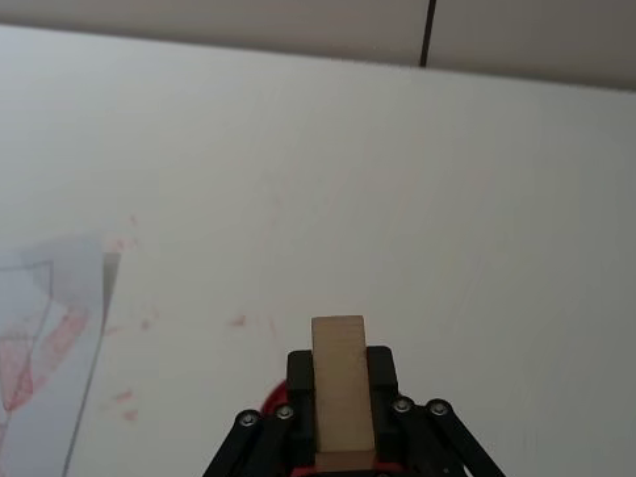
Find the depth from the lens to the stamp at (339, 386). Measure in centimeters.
It's 15.5 centimeters away.
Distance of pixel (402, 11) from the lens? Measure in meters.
It's 0.360 meters away.
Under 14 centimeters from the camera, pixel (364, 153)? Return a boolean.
false
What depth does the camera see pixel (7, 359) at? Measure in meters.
The camera is 0.235 meters from pixel (7, 359).
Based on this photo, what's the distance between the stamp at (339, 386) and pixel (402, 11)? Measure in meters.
approx 0.295 meters
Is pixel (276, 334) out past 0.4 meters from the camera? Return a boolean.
false
